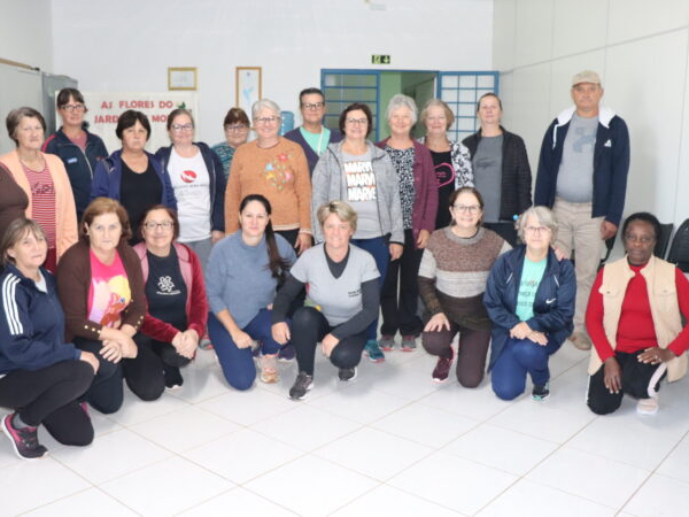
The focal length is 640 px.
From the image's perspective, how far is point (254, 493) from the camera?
2317 millimetres

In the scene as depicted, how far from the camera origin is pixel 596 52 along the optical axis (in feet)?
16.5

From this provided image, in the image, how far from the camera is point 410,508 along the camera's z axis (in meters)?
2.24

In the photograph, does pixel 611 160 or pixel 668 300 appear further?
pixel 611 160

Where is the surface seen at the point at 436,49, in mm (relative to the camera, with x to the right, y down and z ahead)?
(1042, -2355, 7250)

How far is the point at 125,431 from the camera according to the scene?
2.81 m

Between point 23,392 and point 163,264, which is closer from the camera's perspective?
point 23,392

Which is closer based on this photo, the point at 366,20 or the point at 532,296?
the point at 532,296

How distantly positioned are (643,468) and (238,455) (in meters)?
1.62

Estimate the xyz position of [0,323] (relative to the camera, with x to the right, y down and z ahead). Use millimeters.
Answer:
(-1324, 250, 2404)

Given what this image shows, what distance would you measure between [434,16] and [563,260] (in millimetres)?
4787

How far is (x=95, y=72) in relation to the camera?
22.7 ft

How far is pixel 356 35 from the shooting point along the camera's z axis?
716 centimetres

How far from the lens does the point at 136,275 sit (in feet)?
9.95

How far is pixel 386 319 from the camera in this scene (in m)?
4.00

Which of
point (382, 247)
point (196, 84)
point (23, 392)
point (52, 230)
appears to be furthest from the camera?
point (196, 84)

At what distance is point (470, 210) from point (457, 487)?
4.79 ft

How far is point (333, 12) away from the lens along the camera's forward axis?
708cm

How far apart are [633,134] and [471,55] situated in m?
3.20

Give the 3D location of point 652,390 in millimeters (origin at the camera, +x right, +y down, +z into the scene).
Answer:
(1449, 619, 3060)

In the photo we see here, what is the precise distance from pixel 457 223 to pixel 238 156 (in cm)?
131

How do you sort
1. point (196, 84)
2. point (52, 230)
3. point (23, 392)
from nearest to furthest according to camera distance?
1. point (23, 392)
2. point (52, 230)
3. point (196, 84)

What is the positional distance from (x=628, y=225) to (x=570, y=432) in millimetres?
1036
